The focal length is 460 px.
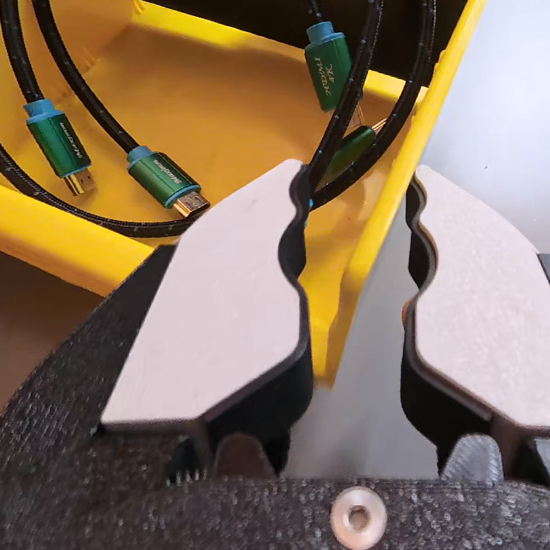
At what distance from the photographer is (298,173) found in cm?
11.6

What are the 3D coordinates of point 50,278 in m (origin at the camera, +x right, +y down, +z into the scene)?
(-0.092, -0.002, 0.223)

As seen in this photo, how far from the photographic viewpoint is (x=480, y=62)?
0.219 meters

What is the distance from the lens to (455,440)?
7.3cm

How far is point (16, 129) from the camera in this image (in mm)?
241

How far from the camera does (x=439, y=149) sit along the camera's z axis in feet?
0.680

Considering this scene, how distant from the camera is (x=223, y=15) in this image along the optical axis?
230 mm

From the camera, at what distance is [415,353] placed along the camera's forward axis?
73 mm

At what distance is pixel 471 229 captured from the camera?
93mm

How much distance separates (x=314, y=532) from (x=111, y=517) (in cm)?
2.2

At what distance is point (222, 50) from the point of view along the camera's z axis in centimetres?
25.1

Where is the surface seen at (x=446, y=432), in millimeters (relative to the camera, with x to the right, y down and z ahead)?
(28, 24, 73)

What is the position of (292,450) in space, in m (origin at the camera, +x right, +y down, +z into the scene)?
(0.009, 0.061, 0.181)
